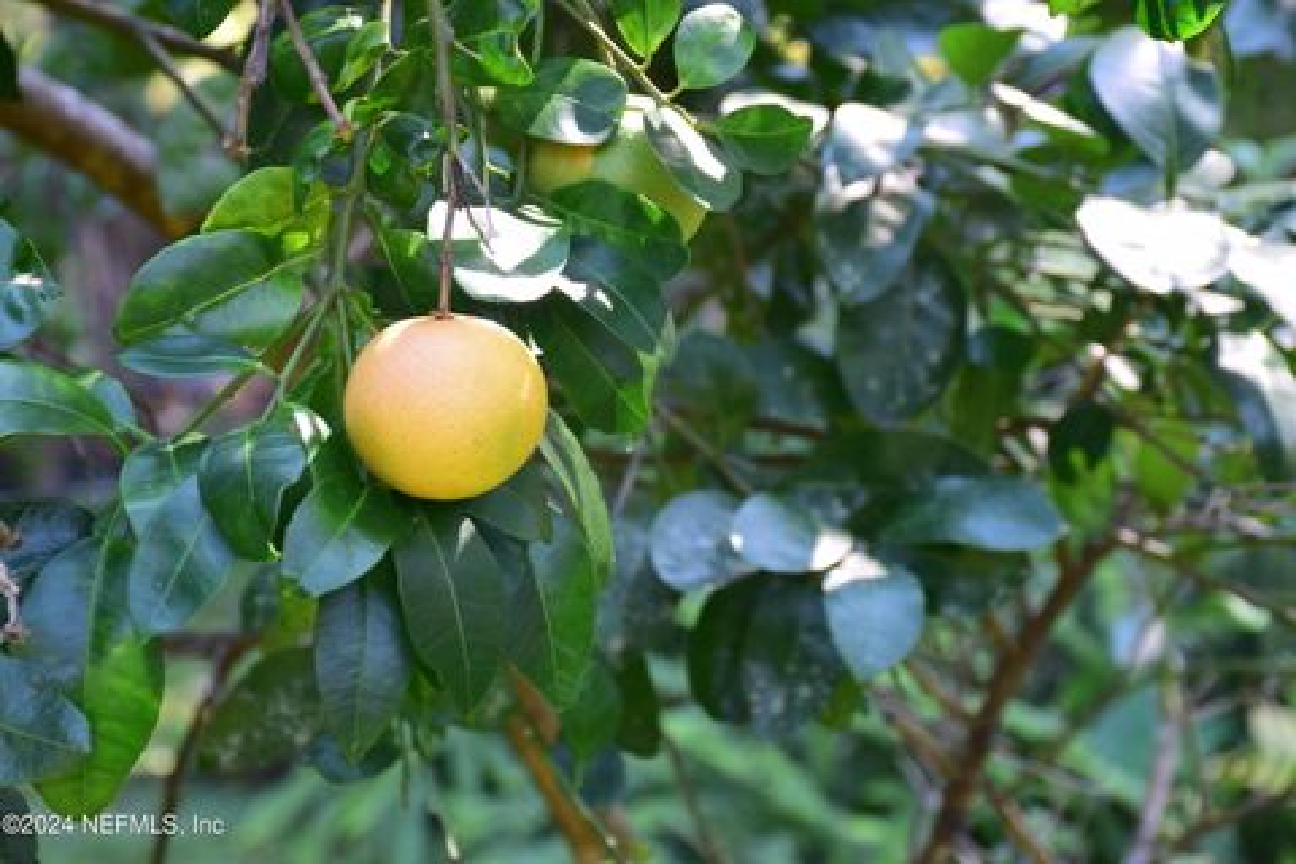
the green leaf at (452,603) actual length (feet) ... 0.4
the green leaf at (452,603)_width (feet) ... 0.2
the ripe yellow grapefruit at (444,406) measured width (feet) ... 0.4
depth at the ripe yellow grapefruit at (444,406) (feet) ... 4.4
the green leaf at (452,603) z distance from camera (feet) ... 4.6
